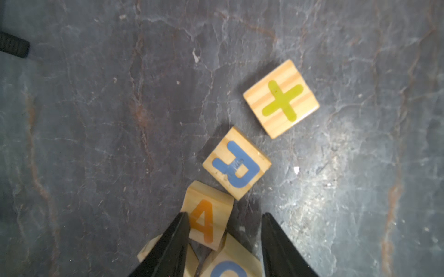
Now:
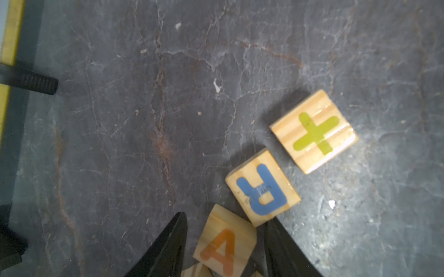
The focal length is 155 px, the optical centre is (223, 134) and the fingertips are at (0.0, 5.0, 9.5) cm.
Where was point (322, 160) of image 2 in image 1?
[287, 125]
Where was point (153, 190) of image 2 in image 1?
[130, 158]
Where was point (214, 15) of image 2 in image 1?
out of view
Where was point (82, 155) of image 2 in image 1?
[57, 123]
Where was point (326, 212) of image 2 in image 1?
[291, 177]
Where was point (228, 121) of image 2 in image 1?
[205, 91]
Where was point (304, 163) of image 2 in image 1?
[271, 128]
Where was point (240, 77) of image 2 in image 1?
[218, 48]
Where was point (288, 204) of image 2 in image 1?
[262, 171]
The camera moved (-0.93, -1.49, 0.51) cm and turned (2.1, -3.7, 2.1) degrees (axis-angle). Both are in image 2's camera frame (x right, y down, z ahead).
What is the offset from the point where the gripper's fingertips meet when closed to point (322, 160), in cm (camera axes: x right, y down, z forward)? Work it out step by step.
Match in image 1: (287, 125)
Lens distortion: small
Corrected for the turn = (287, 125) rotated by (-2.1, 3.7, -2.1) degrees = (299, 128)
Parallax in y = 128 - 160 = -32 px
Pixels from centre = 128 - 134 = -6 px
Depth = (focal length · move down - pixels from centre · move ahead) / parallax = (155 · (-1.49) - (-6) · 0.51) / (-32) = (-230.95 - (-3.06)) / (-32) = -227.89 / (-32) = 7.1 cm
Right of the camera = (x - centre x) · depth / focal length = (322 - 223) · 7.1 / 155 = 4.5 cm
Down from the camera = (y - centre y) · depth / focal length = (160 - 134) · 7.1 / 155 = 1.2 cm
From the fingertips = (right, down, depth) - fingertips = (4.5, 1.2, 7.1) - (0.0, 5.0, 9.5) = (4.5, -3.8, -2.4) cm
Would the fingertips close on that exact spot? no
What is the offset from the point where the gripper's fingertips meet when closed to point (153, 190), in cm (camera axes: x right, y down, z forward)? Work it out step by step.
Match in image 1: (130, 158)
Lens distortion: small, but non-square pixels can throw off triangulation
Depth ≈ 11.5 cm
Right of the camera ≈ -5.2 cm
Down from the camera ≈ 3.8 cm
From the fingertips = (right, down, depth) - fingertips = (-5.2, 3.8, 11.5) - (0.0, 5.0, 9.5) = (-5.2, -1.2, 2.0) cm
Would the fingertips close on that exact spot? no
